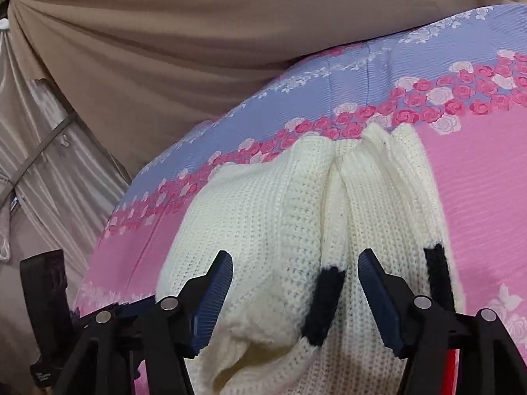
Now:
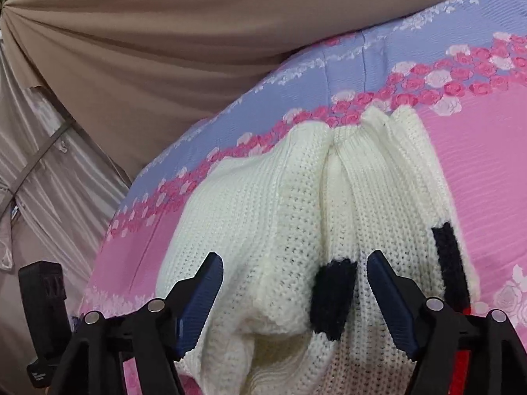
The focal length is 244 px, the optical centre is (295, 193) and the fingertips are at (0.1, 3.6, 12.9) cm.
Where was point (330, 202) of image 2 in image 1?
[327, 214]
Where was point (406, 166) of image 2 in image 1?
[403, 186]
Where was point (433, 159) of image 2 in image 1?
[429, 179]
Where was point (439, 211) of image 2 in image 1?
[432, 232]
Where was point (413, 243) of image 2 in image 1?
[406, 261]
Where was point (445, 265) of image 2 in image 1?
[434, 284]
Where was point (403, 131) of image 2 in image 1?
[402, 150]
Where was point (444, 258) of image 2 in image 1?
[434, 277]
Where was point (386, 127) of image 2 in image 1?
[386, 146]
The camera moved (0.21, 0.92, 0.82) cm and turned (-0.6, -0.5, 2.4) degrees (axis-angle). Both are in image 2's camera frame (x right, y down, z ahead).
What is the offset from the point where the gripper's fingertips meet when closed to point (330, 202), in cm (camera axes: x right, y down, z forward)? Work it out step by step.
Same point in image 1: (327, 214)
Lens distortion: small
Without the rotation = (327, 214) rotated by (0.6, 0.5, -2.4) degrees = (330, 210)
Parallax in y = 210 − 202 = 8 px, too small to triangulate
Estimated depth ≈ 16.7 cm
Right of the camera = (x − centre x) × depth / focal length = (330 − 295) × 16.7 / 244 = 2.4 cm
Down from the camera = (y − centre y) × depth / focal length = (202 − 193) × 16.7 / 244 = 0.6 cm
From the fingertips = (right, down, depth) − fingertips = (2.4, 0.6, 16.7) − (0.1, 3.6, 12.9) = (2.3, -3.0, 3.8) cm
Between the fingers? no
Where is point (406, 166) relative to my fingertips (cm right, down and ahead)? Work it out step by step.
Same point in image 1: (403, 186)
Lens distortion: too large to triangulate
Estimated depth ≈ 16.5 cm
Right of the camera ≈ 8.2 cm
Down from the camera ≈ -2.0 cm
From the fingertips = (right, down, depth) − fingertips = (8.2, -2.0, 16.5) − (0.1, 3.6, 12.9) = (8.1, -5.6, 3.6) cm
Between the fingers? no
